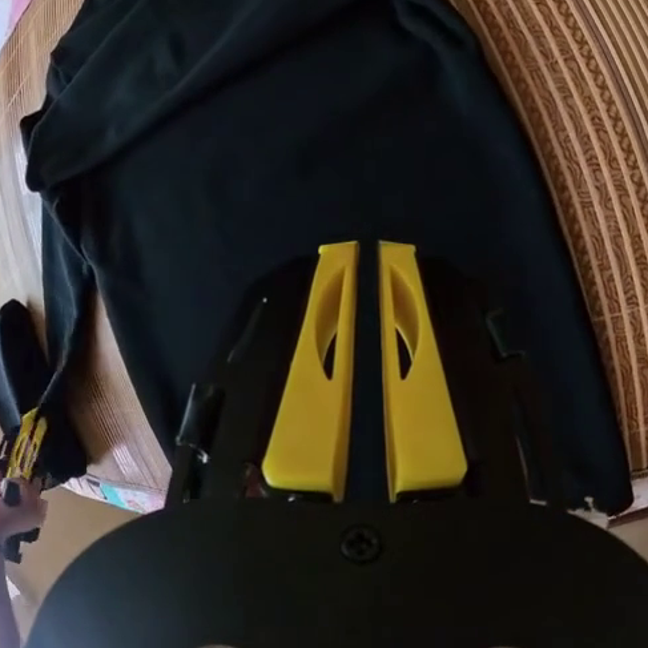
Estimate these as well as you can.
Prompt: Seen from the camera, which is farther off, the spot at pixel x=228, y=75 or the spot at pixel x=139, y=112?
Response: I'd go with the spot at pixel x=139, y=112.

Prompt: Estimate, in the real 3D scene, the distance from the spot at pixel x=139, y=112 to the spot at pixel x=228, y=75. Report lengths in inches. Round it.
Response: I get 5 inches.

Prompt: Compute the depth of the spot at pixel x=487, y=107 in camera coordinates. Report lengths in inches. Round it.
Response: Roughly 9 inches from the viewpoint.

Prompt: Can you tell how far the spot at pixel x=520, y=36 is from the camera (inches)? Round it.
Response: Roughly 8 inches from the viewpoint.

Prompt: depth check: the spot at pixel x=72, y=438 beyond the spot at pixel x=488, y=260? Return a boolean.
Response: true

